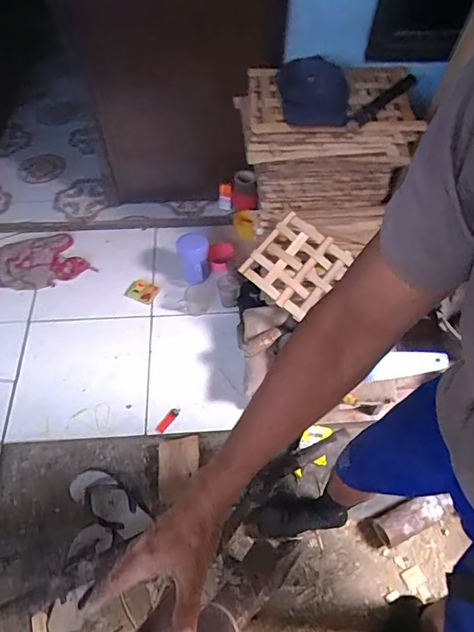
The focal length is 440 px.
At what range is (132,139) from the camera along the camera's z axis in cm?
144.5

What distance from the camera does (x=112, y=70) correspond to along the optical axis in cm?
113.1

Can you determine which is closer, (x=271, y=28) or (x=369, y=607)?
(x=369, y=607)

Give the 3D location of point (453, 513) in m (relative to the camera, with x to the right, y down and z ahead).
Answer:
(0.570, 0.521, 1.163)

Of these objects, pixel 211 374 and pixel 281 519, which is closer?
pixel 281 519

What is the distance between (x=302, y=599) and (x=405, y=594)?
0.855 feet

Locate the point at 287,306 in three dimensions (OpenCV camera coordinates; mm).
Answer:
(134, -24, 1160)

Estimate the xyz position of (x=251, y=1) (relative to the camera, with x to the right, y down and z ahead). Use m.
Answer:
(0.037, -0.833, 1.169)

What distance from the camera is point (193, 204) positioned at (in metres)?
1.574

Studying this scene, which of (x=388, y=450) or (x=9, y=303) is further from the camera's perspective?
(x=9, y=303)

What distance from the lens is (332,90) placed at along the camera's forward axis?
111.7cm

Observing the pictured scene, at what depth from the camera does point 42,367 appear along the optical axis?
1316 mm

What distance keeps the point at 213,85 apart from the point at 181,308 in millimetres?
720

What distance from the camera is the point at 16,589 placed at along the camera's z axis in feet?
3.569

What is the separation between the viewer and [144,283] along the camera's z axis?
1447mm

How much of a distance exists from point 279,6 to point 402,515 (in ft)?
4.768

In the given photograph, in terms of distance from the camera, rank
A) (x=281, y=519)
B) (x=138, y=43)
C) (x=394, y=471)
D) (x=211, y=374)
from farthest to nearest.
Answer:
(x=211, y=374), (x=281, y=519), (x=138, y=43), (x=394, y=471)

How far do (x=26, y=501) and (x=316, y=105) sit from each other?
1268mm

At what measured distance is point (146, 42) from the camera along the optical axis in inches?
42.45

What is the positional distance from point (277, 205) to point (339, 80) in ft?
1.144

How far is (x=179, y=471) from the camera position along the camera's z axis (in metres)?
1.179

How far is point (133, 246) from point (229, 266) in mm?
344

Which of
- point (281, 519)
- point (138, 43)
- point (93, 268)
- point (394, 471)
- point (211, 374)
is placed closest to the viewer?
point (394, 471)
